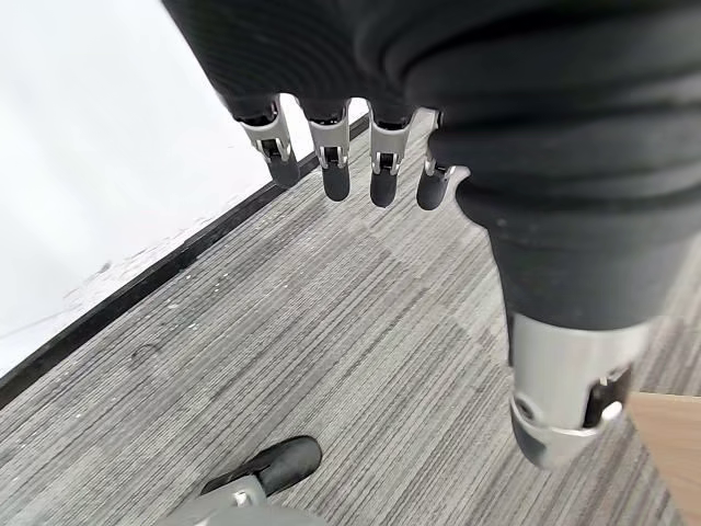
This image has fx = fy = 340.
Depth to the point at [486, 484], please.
About 64cm.

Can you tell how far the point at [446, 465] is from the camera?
About 63cm.

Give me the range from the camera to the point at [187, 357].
About 55cm.

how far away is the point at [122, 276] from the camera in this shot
About 47cm.

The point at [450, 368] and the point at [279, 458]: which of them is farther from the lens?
The point at [450, 368].

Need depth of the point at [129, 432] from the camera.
About 50cm.

